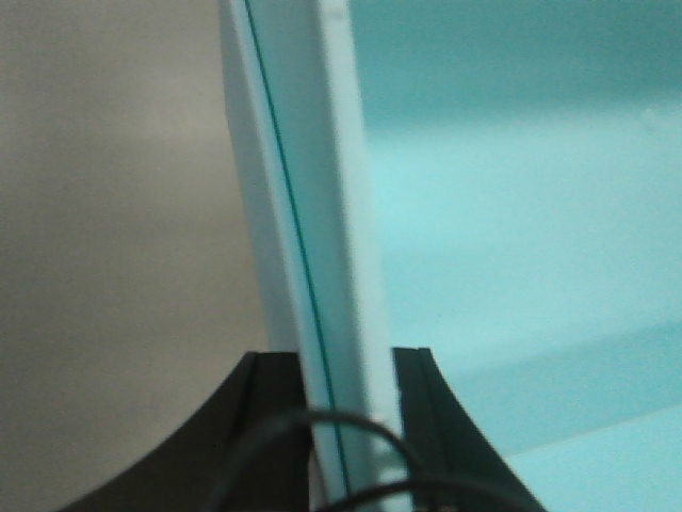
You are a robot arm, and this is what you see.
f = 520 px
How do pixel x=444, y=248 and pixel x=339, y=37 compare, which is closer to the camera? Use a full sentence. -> Weighing pixel x=444, y=248 against pixel x=339, y=37 for camera distance, the nearer is pixel x=339, y=37.
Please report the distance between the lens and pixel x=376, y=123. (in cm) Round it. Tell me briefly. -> The picture puts pixel x=376, y=123 at a depth of 21 centimetres.
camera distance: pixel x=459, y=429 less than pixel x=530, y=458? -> Yes
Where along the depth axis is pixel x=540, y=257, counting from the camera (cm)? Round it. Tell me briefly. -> The z-distance from the camera to pixel x=540, y=257 is 21 centimetres.
